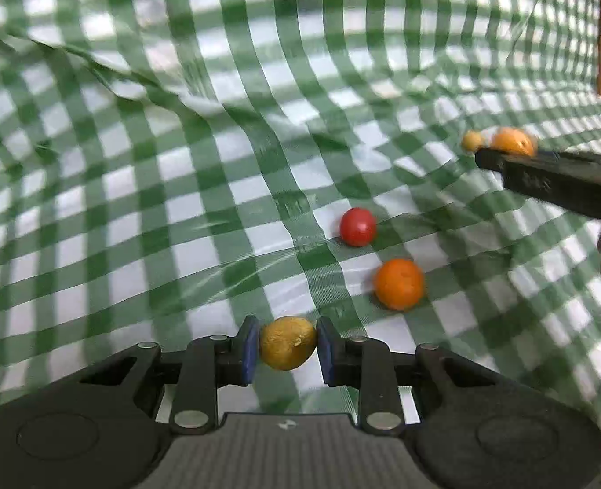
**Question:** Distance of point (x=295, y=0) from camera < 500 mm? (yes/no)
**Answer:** yes

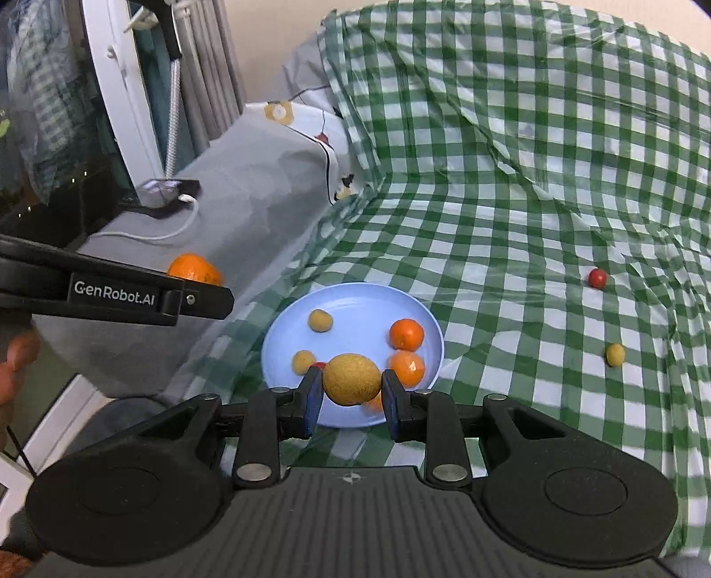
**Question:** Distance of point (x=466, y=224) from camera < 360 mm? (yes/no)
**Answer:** no

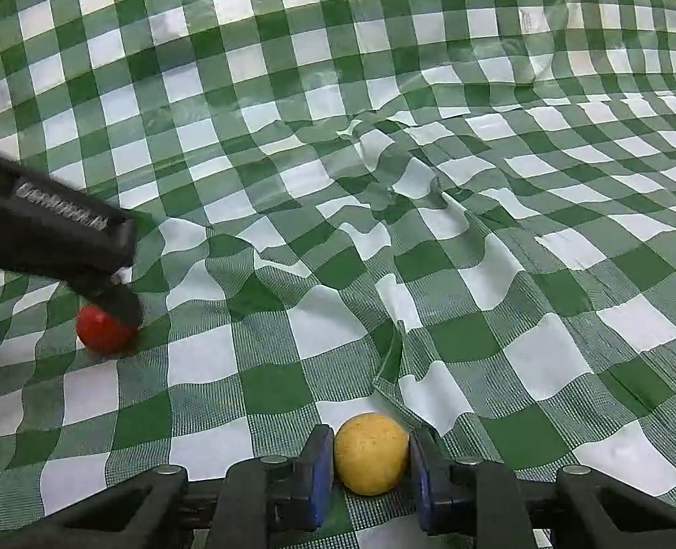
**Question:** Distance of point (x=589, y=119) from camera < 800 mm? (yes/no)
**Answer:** yes

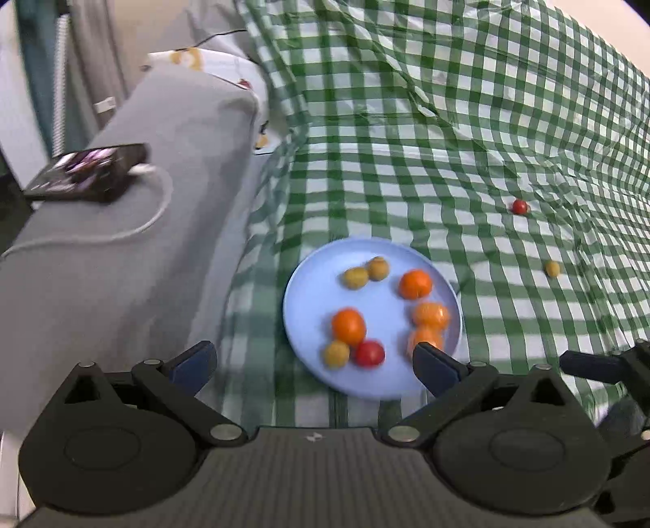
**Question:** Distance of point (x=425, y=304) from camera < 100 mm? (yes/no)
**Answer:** no

